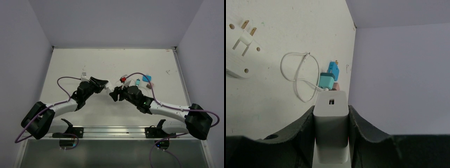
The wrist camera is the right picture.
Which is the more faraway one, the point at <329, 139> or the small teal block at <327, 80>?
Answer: the small teal block at <327, 80>
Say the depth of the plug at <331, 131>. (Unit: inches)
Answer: 4.7 inches
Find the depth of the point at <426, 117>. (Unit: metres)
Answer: 0.681 metres
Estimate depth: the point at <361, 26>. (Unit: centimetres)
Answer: 83.5 centimetres
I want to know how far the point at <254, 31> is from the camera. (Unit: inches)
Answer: 7.6 inches
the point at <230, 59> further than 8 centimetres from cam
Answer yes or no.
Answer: yes
